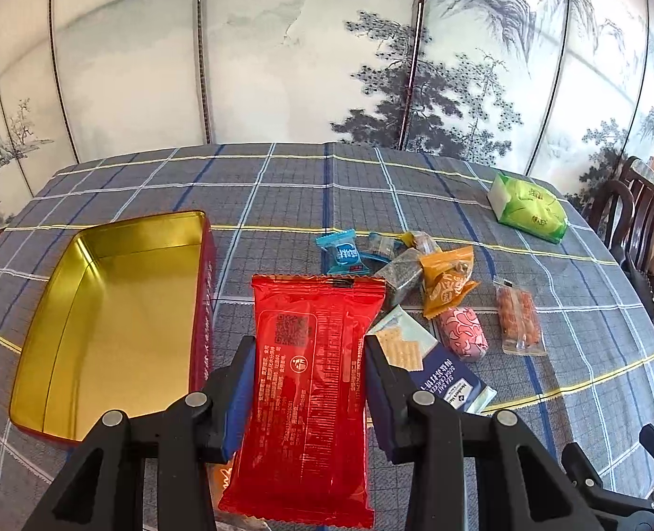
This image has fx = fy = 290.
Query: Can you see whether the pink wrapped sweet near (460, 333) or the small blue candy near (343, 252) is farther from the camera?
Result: The small blue candy
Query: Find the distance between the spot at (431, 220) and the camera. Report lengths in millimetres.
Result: About 389 mm
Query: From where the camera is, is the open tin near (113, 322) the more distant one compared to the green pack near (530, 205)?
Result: No
